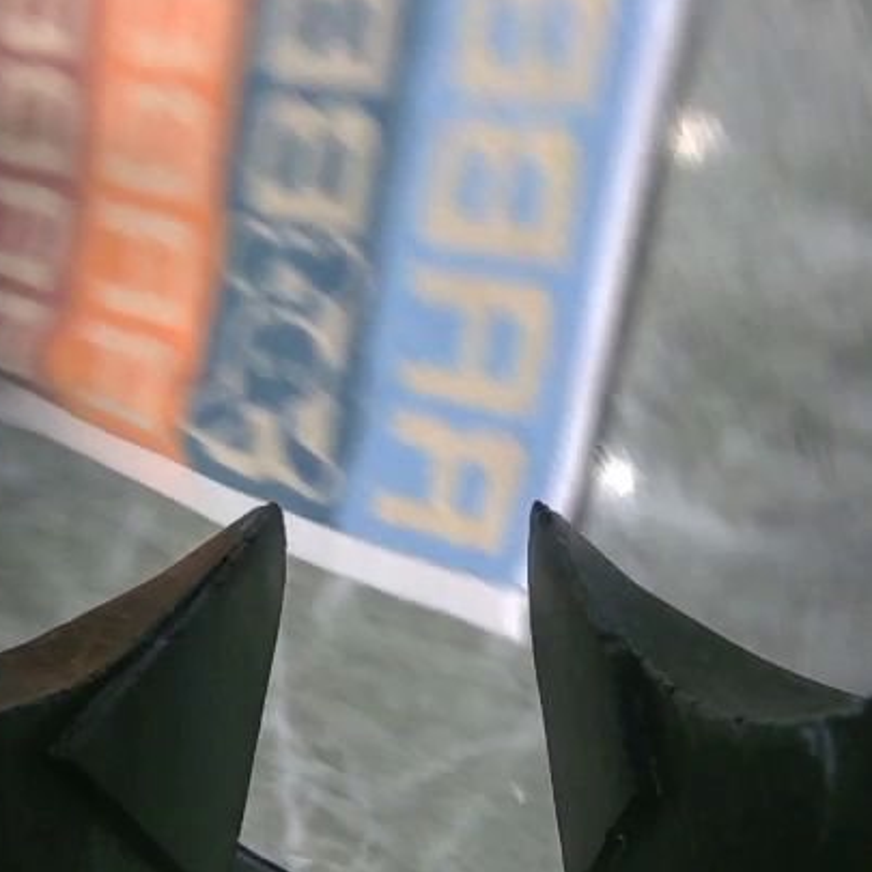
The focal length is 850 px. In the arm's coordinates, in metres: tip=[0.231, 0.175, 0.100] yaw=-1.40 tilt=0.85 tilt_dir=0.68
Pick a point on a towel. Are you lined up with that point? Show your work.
Towel: at (438, 194)
Where the gripper would land if lowered straight down: (578, 445)
Offset right in the image ≈ -0.039 m
Offset up in the image ≈ 0.067 m
Image right, in the arm's axes = (cos(yaw), sin(yaw)) = (cos(-1.40), sin(-1.40)) = (0.170, -0.985)
Image up, in the arm's axes = (-sin(yaw), cos(yaw)) = (0.985, 0.170)
Move = offset right × image right + offset up × image up = -0.039 × (0.170, -0.985) + 0.067 × (0.985, 0.170) = (0.059, 0.050) m
Target = tip + move = (0.231, 0.175) + (0.059, 0.050) = (0.290, 0.225) m
Distance to move = √(0.059² + 0.050²) = 0.077 m
Lined up (within 0.02 m)? 0.077 ≥ 0.02, so no
